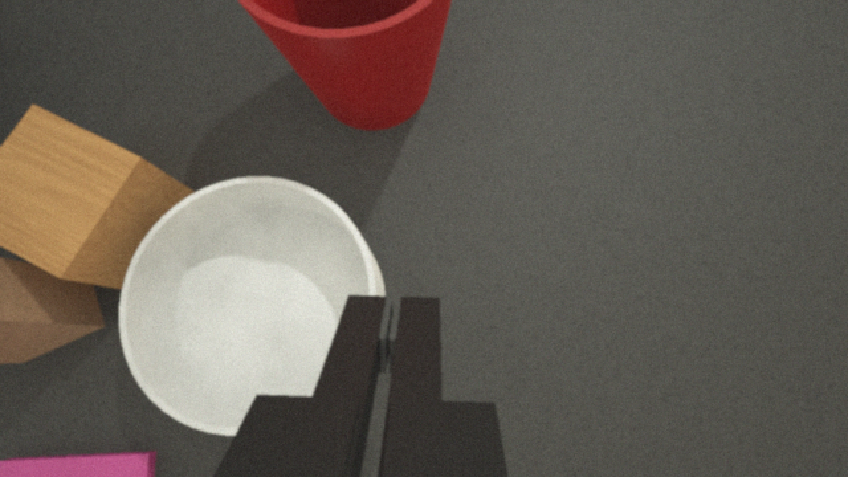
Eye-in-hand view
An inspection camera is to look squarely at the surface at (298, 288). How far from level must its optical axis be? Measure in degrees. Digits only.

90

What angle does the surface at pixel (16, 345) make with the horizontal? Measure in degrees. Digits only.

90

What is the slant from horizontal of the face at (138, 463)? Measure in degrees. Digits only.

0

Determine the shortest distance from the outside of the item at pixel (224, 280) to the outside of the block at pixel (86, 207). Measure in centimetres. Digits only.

1.2

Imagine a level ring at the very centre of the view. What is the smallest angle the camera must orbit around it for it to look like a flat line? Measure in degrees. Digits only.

77

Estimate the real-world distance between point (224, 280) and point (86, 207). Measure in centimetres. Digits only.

5.8

